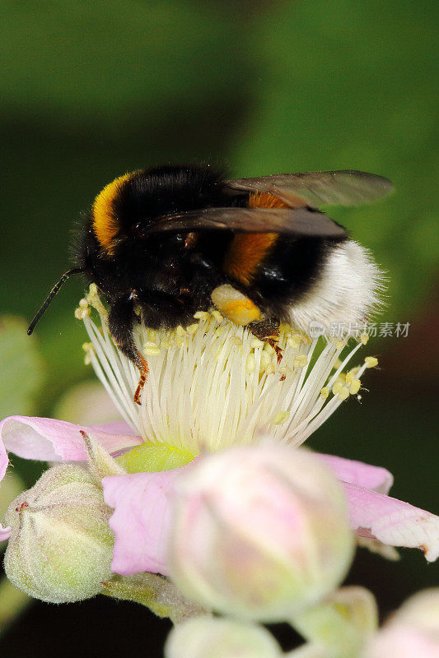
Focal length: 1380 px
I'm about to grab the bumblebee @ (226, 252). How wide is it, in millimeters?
Looks like 7 millimeters.
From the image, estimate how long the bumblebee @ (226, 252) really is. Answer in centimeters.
It measures roughly 1.5 centimeters.
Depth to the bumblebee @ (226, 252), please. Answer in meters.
I'd estimate 0.068 meters.
